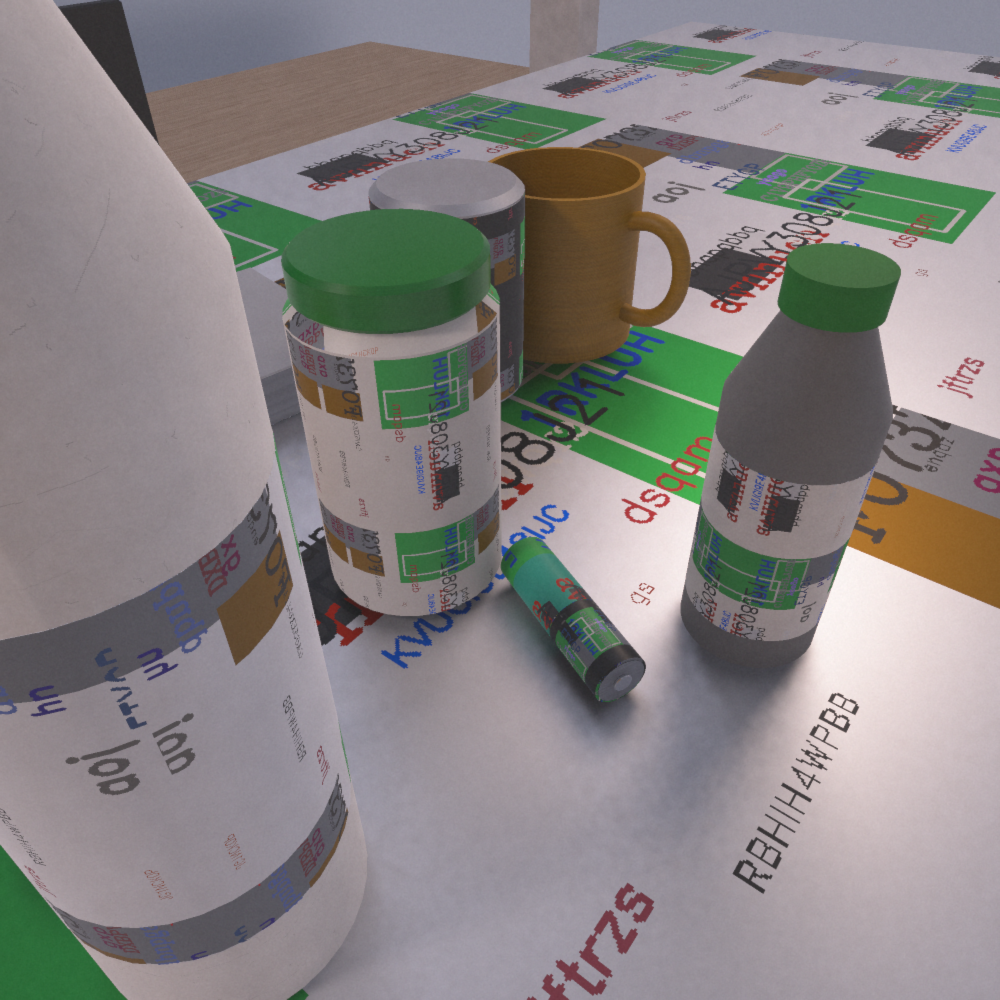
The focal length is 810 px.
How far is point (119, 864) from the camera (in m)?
0.153
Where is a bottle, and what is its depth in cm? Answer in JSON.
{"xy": [792, 459], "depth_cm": 23.7}
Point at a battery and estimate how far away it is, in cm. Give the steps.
Location: (573, 620)
Edges: (517, 542), (629, 691)
Size in pixels = √((629 − 517)² + (691 − 542)²) = 186 px
Actual size ≈ 7.2 cm
Depth = focal length × actual size / size in pixels = 810 × 7.2 / 186 = 31.4 cm
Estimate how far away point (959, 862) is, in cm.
24.0
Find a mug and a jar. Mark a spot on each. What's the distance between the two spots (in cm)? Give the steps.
Mug: at (587, 252), depth ≈ 42.5 cm
Jar: at (400, 402), depth ≈ 24.7 cm
Offset in the image plane ≈ 12.6 cm
Depth offset = 42.5 − 24.7 = 17.8 cm
Total distance = √(offset in the image plane² + depth offset²) = √(12.6² + 17.8²) = 21.8 cm
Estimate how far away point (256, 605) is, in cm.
14.2
